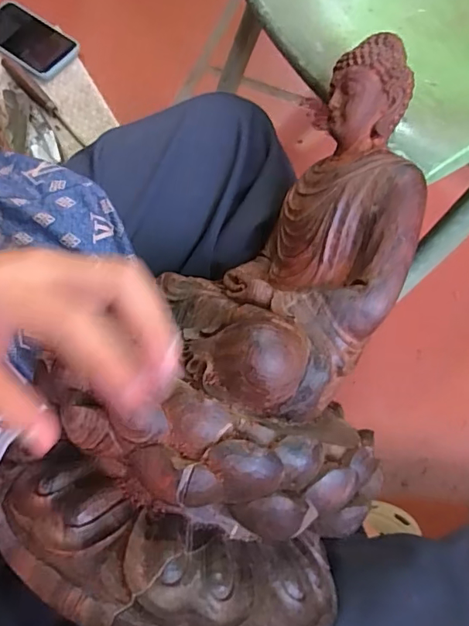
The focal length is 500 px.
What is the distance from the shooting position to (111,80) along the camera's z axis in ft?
2.483

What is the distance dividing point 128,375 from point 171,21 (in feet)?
2.306

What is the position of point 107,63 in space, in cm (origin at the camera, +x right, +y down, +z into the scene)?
(-19.8, -38.9, 75.6)

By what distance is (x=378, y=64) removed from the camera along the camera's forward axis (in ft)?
1.063

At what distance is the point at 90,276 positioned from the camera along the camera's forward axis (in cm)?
21.0

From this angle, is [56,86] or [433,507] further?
[56,86]

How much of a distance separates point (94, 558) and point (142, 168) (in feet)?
0.942

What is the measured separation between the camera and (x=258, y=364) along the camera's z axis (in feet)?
0.831

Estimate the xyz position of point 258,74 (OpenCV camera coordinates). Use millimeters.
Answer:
(32, -337, 696)

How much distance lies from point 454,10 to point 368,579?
0.460m

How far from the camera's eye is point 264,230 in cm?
41.7

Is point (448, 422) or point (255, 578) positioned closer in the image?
point (255, 578)

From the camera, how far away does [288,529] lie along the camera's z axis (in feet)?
0.827

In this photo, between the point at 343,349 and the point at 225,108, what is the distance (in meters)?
0.243

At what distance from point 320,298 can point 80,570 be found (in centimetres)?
19.8

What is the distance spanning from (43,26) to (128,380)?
2.336 ft

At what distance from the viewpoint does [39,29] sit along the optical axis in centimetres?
69.8

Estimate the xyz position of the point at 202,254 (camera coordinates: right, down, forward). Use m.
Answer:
(-0.027, -0.049, 0.414)

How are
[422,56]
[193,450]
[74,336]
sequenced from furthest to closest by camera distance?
1. [422,56]
2. [193,450]
3. [74,336]

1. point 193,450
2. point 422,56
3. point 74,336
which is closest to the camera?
point 74,336

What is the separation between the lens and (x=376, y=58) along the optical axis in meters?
0.327

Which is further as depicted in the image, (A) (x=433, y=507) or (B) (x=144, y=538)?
(A) (x=433, y=507)

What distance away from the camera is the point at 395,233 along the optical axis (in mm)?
304
